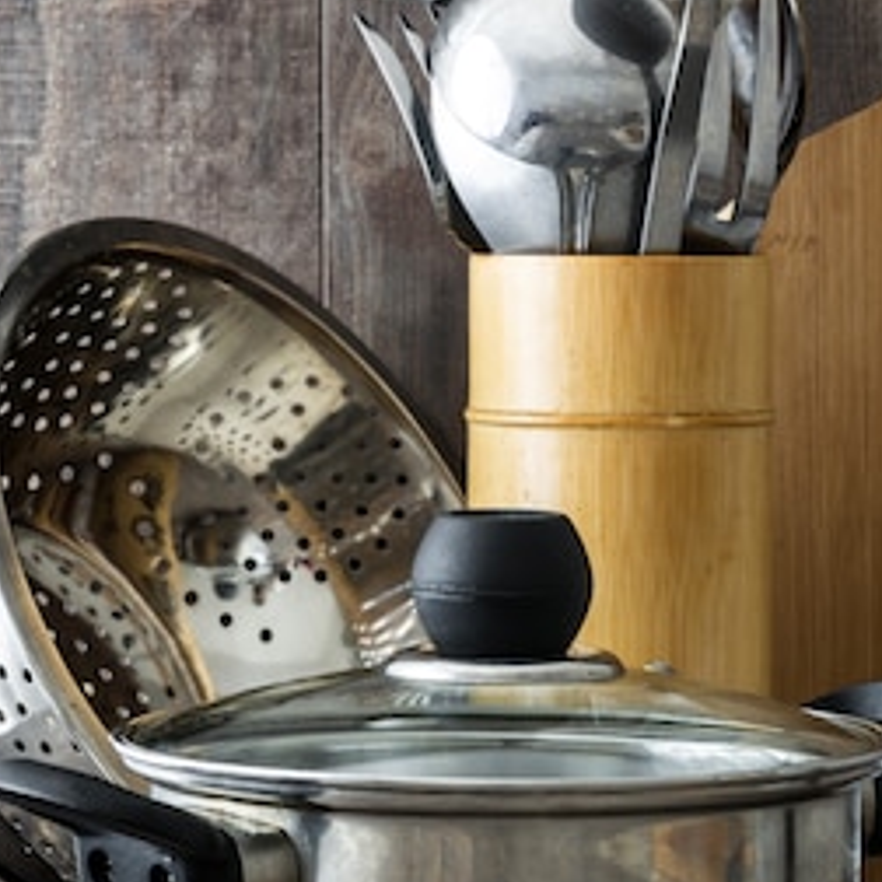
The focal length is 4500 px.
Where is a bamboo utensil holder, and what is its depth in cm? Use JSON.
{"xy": [635, 442], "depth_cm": 137.5}
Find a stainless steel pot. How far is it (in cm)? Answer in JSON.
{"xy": [498, 880], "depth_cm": 112.5}
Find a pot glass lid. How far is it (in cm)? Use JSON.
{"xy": [505, 743], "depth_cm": 113.9}
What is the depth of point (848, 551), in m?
1.50
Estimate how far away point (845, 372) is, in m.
1.50
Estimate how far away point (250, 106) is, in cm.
156.6
